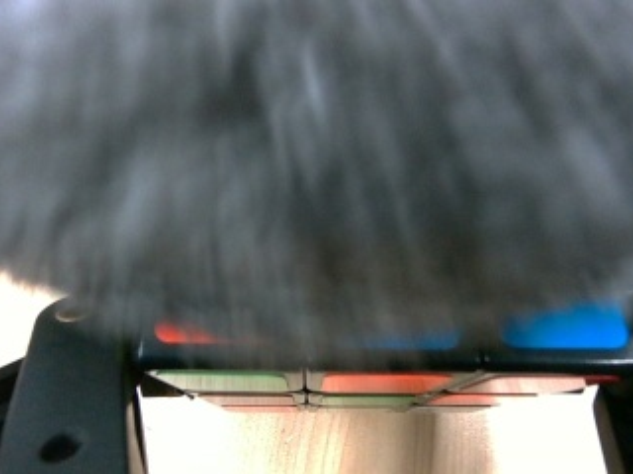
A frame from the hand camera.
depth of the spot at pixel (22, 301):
0.156 m
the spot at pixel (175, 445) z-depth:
0.124 m
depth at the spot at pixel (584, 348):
0.066 m
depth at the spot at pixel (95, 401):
0.061 m
